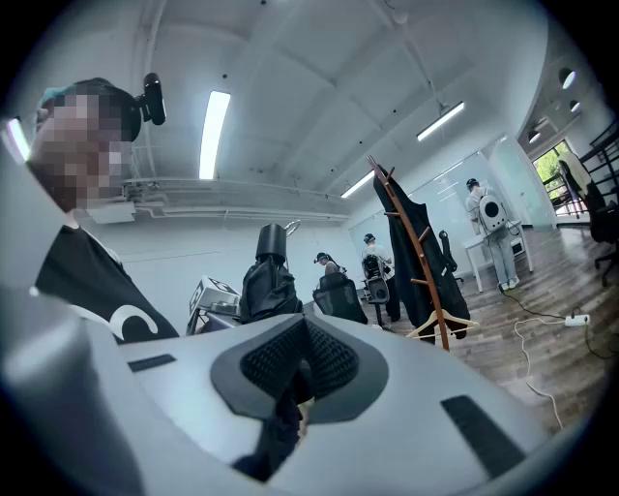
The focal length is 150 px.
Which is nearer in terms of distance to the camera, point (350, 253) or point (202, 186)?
point (202, 186)

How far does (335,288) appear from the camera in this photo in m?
1.630

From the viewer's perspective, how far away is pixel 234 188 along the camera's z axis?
9.828ft

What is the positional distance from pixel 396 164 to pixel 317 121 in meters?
2.584

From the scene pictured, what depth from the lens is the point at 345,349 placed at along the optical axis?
6.6 centimetres

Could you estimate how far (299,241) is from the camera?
386.3 cm

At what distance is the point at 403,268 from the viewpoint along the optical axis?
0.765m

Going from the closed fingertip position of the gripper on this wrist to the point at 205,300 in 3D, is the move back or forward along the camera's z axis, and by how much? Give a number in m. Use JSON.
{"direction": "forward", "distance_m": 0.075}

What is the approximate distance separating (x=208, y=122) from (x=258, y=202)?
7.246 feet

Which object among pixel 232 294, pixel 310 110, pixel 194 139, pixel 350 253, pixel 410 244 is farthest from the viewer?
pixel 350 253

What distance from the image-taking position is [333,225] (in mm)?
4852

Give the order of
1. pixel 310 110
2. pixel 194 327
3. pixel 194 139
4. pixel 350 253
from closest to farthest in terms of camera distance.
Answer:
pixel 194 327, pixel 194 139, pixel 310 110, pixel 350 253

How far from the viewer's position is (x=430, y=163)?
9.240ft

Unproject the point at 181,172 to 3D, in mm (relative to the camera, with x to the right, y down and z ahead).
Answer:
(-2530, -1428, 2176)

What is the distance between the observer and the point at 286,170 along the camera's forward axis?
3.436 meters

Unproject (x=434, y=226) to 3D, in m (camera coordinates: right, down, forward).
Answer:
(3.145, -0.468, 2.980)

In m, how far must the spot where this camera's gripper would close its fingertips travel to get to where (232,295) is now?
0.173

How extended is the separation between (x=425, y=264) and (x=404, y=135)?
12.971 feet

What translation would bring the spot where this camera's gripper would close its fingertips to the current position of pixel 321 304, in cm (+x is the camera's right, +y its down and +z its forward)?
(14.8, 61.5, 145.7)

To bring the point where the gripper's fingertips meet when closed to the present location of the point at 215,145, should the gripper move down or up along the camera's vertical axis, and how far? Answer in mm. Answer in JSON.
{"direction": "up", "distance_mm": 1223}

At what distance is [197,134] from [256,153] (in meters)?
1.218

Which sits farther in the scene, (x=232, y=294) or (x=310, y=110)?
(x=310, y=110)

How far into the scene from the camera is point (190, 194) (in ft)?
7.956

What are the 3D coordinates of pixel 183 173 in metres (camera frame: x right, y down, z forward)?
(-2.517, -1.423, 2.221)

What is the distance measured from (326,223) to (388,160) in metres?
2.672

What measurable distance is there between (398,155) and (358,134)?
1.519 meters
